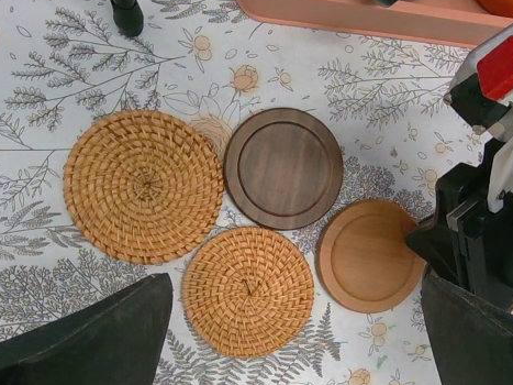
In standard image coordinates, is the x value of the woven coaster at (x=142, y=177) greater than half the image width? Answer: no
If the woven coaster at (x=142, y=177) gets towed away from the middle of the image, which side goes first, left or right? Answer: left
